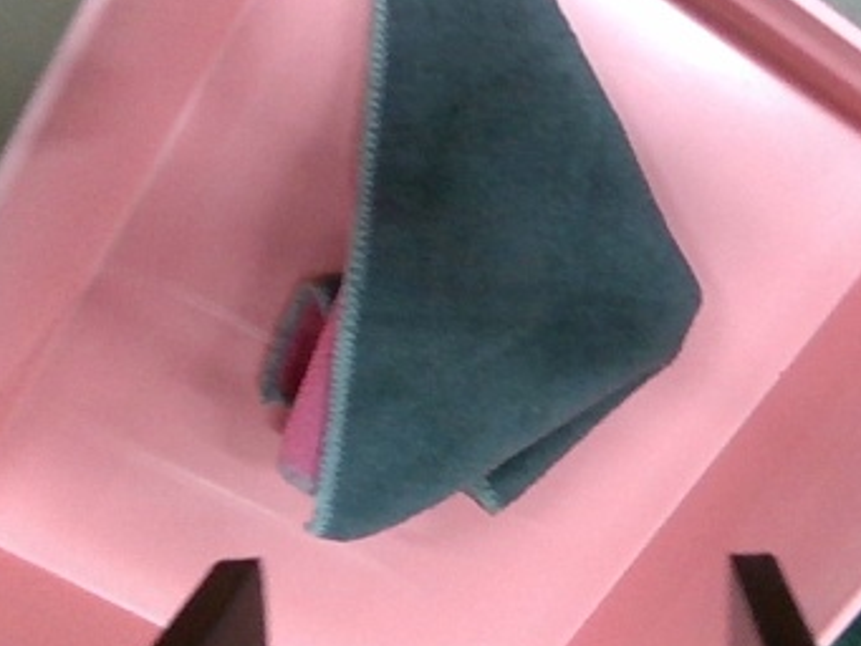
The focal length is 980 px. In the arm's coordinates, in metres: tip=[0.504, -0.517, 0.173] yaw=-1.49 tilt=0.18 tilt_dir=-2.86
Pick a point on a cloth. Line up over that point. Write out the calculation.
Cloth: at (498, 286)
Where the gripper would land: (507, 276)
Offset right in the picture ~ -0.003 m
Offset up in the picture ~ -0.003 m
Picture right, in the arm's axes = (cos(yaw), sin(yaw)) = (cos(-1.49), sin(-1.49)) = (0.081, -0.997)
Picture up, in the arm's axes = (-sin(yaw), cos(yaw)) = (0.997, 0.081)
Move = offset right * picture right + offset up * picture up = -0.003 * (0.081, -0.997) + (-0.003) * (0.997, 0.081) = (-0.003, 0.003) m
Goal = tip + move = (0.504, -0.517) + (-0.003, 0.003) = (0.501, -0.514) m
Distance to move = sqrt((-0.003)**2 + 0.003**2) = 0.004 m
Lined up before the move (within 0.02 m)? 0.004 < 0.02, so yes
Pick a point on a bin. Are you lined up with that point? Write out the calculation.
Bin: at (152, 97)
Where the gripper would land: (507, 276)
Offset right in the picture ~ -0.100 m
Offset up in the picture ~ 0.061 m
Picture right, in the arm's axes = (cos(yaw), sin(yaw)) = (cos(-1.49), sin(-1.49)) = (0.081, -0.997)
Picture up, in the arm's axes = (-sin(yaw), cos(yaw)) = (0.997, 0.081)
Move = offset right * picture right + offset up * picture up = -0.100 * (0.081, -0.997) + 0.061 * (0.997, 0.081) = (0.053, 0.105) m
Goal = tip + move = (0.504, -0.517) + (0.053, 0.105) = (0.557, -0.412) m
Distance to move = sqrt(0.053**2 + 0.105**2) = 0.118 m
Lined up (within 0.02 m)? 0.118 >= 0.02, so no
